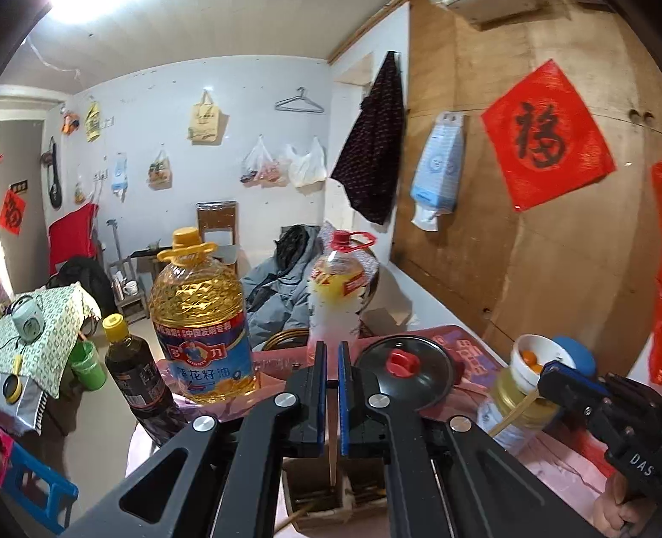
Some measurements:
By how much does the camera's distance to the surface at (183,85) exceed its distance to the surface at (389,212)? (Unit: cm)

Around 37.9 cm

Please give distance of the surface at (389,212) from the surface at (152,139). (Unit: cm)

Around 209.7 cm

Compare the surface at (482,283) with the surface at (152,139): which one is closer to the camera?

The surface at (482,283)

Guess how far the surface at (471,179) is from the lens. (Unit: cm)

Around 70.4 cm

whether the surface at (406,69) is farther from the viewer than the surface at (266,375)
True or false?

True

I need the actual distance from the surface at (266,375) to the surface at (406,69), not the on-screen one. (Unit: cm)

Around 130.7 cm

